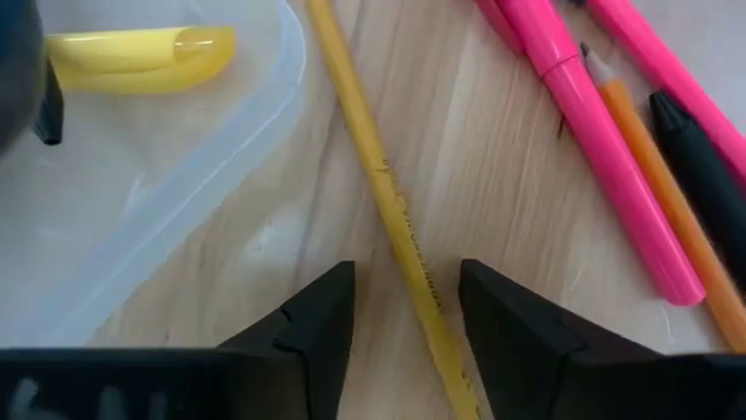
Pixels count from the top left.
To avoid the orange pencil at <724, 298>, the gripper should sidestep left.
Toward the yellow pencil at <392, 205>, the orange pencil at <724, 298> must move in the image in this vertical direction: up.
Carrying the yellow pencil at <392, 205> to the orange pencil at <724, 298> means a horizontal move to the right in the frame.
